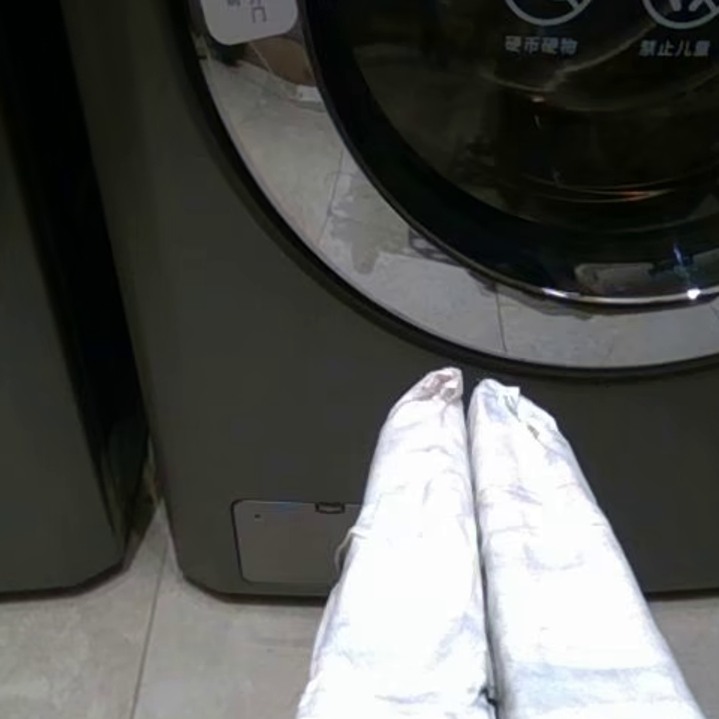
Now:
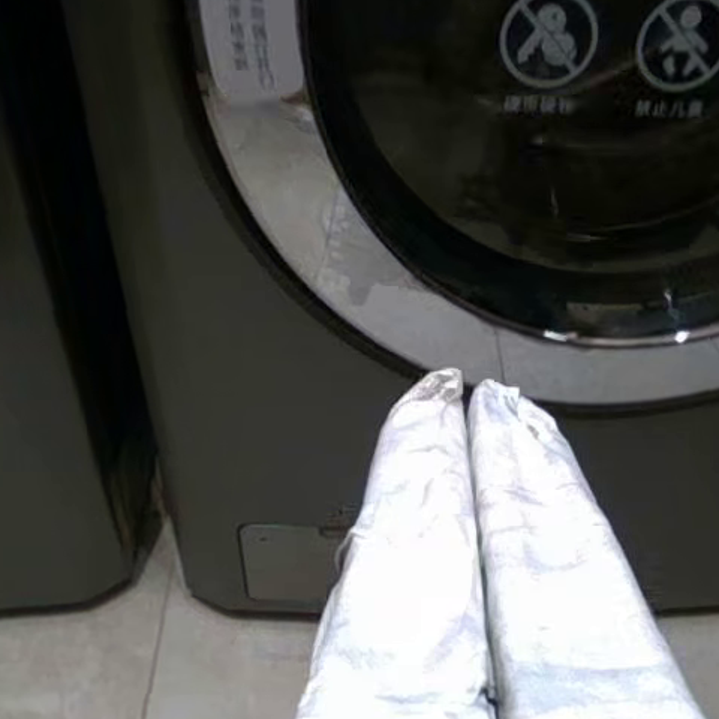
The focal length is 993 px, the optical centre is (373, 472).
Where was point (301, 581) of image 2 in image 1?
[298, 562]
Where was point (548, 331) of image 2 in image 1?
[553, 290]
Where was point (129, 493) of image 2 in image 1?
[120, 477]
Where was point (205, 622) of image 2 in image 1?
[198, 606]
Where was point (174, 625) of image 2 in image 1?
[166, 609]
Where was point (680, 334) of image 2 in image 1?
[692, 291]
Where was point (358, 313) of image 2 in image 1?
[361, 279]
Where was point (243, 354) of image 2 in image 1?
[235, 315]
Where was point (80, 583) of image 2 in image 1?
[69, 567]
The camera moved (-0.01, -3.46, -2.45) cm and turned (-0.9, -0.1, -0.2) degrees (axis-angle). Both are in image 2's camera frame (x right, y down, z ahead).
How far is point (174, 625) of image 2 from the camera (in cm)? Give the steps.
Match in image 1: (166, 609)
Lens distortion: small
Without the rotation = (166, 609) rotated by (0.9, 0.1, 0.2) degrees = (168, 592)
Disparity in y = 592 - 625 = -33 px
Pixels from centre = 592 - 472 = 120 px
Depth = (focal length · move down - pixels from centre · move ahead) / disparity = (993 · (-3.46) - 120 · (-2.45)) / (-33) = (-3435.78 - (-294)) / (-33) = -3141.78 / (-33) = 95.2 cm
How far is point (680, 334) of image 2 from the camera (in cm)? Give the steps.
Match in image 1: (692, 291)
Lens distortion: small
Without the rotation = (692, 291) rotated by (0.9, 0.1, 0.2) degrees = (696, 276)
Disparity in y = 276 - 334 = -58 px
Pixels from centre = 276 - 472 = -196 px
Depth = (focal length · move down - pixels from centre · move ahead) / disparity = (993 · (-3.46) - (-196) · (-2.45)) / (-58) = (-3435.78 - 480.2) / (-58) = -3915.98 / (-58) = 67.5 cm
